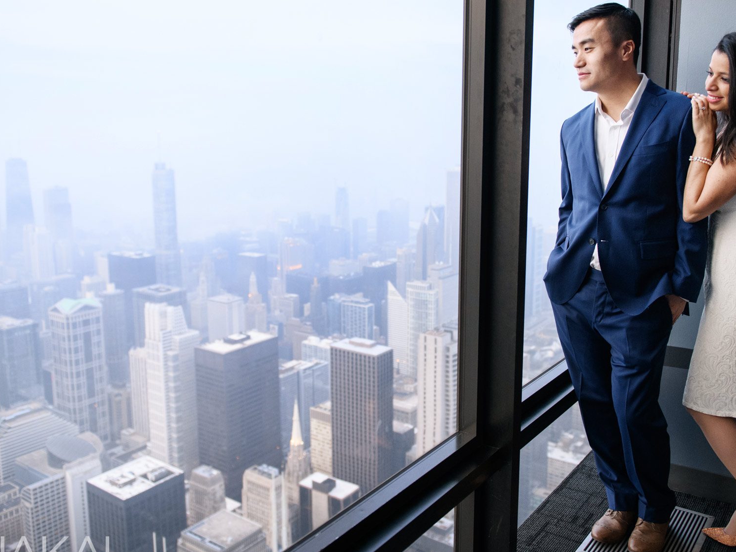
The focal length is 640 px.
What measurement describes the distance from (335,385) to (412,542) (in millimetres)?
451

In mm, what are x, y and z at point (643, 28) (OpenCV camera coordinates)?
(1118, -1004, 2525)

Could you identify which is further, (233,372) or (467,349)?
(467,349)

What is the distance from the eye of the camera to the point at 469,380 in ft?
5.86

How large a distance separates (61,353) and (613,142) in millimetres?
1538

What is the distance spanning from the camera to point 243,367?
1142mm

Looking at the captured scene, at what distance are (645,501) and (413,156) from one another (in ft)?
4.38

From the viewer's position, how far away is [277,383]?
1.22 metres

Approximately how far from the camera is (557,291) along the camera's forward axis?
1.91m

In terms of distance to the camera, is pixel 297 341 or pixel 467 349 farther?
pixel 467 349

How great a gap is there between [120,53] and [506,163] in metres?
1.02

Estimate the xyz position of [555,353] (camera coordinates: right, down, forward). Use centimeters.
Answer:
(71, 29, 242)

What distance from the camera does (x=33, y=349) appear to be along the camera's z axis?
83 centimetres

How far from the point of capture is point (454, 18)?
1.61 m

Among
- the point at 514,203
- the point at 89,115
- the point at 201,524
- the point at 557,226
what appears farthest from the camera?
the point at 557,226

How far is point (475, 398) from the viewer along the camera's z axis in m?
1.78

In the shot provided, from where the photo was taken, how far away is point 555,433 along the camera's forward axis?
2375 mm

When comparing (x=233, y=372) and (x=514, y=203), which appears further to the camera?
(x=514, y=203)

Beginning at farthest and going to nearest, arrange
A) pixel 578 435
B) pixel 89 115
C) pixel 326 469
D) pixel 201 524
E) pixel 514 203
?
1. pixel 578 435
2. pixel 514 203
3. pixel 326 469
4. pixel 201 524
5. pixel 89 115

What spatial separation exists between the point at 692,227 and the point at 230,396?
4.42ft

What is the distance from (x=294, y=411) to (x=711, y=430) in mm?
1414

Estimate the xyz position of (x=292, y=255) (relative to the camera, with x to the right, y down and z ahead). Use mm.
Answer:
(-140, -40, 1201)

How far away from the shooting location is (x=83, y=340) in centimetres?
89
